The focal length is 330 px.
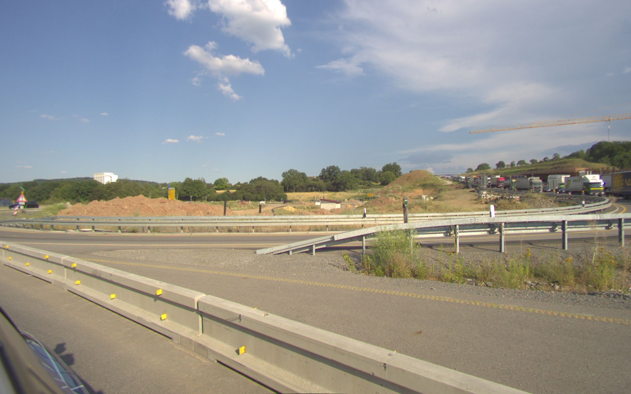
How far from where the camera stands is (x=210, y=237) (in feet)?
50.9

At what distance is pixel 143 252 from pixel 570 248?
12.6m

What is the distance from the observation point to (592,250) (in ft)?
30.7

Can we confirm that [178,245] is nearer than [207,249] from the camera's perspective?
No

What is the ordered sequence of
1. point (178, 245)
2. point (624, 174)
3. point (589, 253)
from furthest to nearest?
1. point (624, 174)
2. point (178, 245)
3. point (589, 253)

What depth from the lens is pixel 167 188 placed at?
258ft

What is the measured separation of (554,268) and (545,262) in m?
0.59

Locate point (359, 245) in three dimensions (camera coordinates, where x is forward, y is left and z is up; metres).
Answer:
(10.84, -1.62, -1.60)

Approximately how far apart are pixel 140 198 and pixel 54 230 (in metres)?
35.2

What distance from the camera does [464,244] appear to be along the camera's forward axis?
416 inches

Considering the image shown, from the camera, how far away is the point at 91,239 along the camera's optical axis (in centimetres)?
1474

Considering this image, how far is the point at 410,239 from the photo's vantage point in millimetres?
7798

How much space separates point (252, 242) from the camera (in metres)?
13.0

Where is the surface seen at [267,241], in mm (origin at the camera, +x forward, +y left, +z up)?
(13680, 1813, -1845)

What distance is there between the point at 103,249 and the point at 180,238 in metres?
4.55

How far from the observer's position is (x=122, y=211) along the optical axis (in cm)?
4201

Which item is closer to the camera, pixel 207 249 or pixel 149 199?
pixel 207 249

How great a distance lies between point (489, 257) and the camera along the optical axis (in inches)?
351

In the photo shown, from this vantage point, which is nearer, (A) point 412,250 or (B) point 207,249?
(A) point 412,250

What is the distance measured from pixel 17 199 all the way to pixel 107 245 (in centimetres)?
4206

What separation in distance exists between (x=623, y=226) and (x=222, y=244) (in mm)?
12992

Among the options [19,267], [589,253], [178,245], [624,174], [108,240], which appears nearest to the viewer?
[19,267]

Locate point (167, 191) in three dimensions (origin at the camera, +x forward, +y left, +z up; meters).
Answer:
(78.32, 34.23, 1.05)
